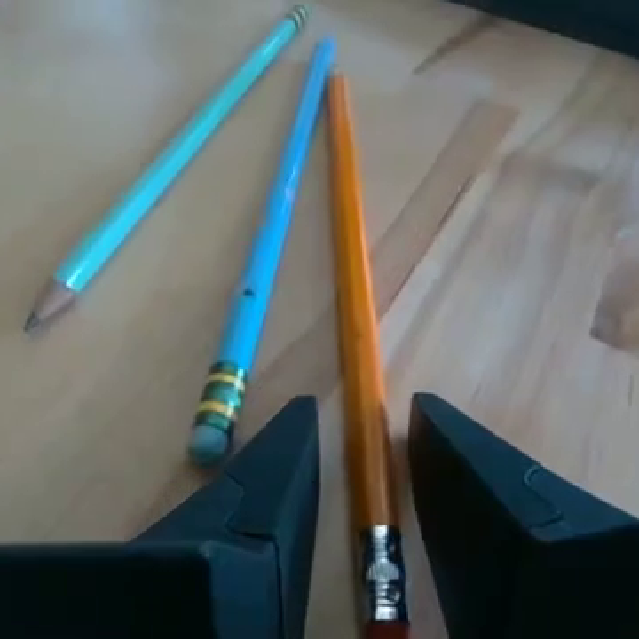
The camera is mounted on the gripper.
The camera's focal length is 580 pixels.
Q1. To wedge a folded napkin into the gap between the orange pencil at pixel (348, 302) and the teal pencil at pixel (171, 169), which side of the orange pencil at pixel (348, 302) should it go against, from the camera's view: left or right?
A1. left

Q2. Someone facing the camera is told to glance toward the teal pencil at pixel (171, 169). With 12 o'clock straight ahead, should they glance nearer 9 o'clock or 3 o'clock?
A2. 3 o'clock

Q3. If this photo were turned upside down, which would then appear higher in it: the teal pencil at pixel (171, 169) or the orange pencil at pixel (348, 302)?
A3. the orange pencil

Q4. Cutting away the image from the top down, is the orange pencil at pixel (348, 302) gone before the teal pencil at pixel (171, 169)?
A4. no

